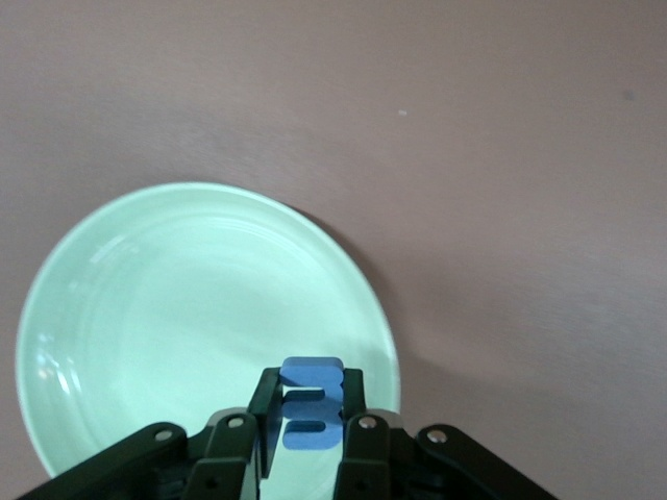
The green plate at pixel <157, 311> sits 22.7cm from the camera.
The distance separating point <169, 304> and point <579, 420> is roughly 23.0cm.
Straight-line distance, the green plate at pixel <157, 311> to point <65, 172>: 9.7cm.
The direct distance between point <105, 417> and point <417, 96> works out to 24.9cm.
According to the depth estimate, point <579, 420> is 21.0cm from the camera.
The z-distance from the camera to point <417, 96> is 20.8cm.
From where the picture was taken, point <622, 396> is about 20.7cm away.
